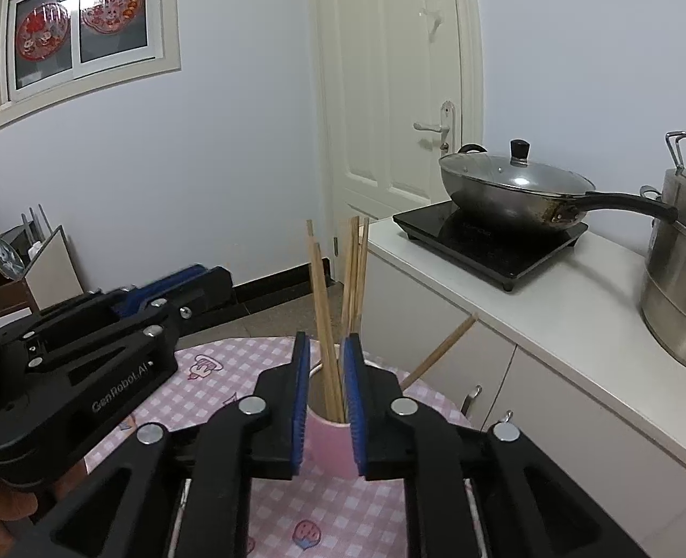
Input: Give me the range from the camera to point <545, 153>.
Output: 685 mm.
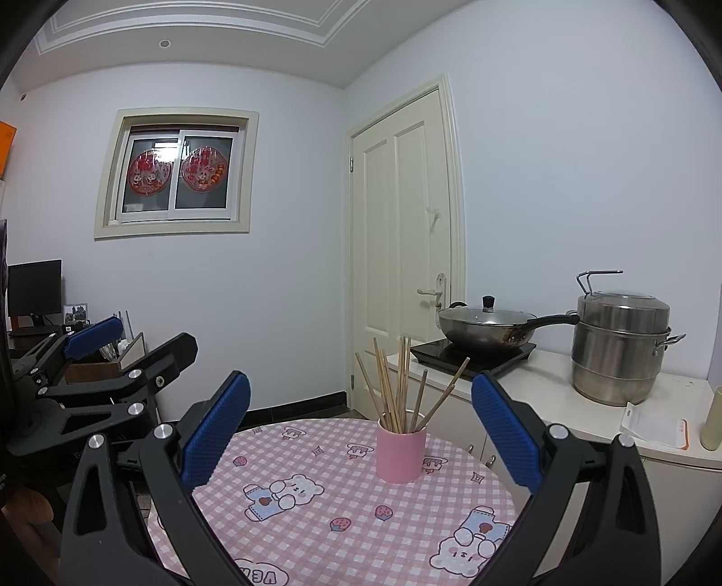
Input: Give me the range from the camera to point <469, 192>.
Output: 1081 mm.
